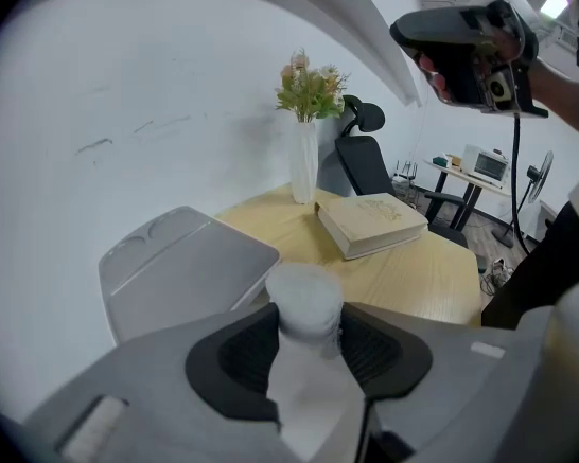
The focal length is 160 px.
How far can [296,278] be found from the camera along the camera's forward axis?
10.4cm

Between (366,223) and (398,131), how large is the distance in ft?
7.021

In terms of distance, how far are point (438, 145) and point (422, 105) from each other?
0.816m

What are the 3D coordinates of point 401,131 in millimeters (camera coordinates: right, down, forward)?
(1524, -1397, 1672)

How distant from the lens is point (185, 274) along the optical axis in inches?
6.58

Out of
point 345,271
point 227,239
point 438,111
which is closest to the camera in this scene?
point 227,239

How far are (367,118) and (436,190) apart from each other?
1.566 metres

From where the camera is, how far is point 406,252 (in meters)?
0.293

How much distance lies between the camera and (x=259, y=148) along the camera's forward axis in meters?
0.446

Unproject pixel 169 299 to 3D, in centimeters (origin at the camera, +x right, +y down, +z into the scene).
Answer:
(-12.6, 7.0, 14.2)

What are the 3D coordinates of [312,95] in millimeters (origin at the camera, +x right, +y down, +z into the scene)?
(42, -292, 277)

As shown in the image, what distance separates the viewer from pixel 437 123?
5.975 feet

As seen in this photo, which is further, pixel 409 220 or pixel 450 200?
pixel 450 200

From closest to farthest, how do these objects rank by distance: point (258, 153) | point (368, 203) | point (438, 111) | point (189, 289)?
point (189, 289), point (368, 203), point (258, 153), point (438, 111)

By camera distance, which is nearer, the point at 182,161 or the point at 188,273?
the point at 188,273

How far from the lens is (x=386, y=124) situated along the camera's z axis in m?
1.169

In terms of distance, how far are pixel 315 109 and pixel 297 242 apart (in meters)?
0.297

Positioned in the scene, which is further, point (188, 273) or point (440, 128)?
point (440, 128)

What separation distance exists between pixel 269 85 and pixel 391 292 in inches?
23.36

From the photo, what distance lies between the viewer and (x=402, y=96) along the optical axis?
126.5cm

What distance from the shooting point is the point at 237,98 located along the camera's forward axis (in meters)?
0.328

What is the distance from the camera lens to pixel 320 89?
0.892 ft

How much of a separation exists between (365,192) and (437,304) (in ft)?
1.702
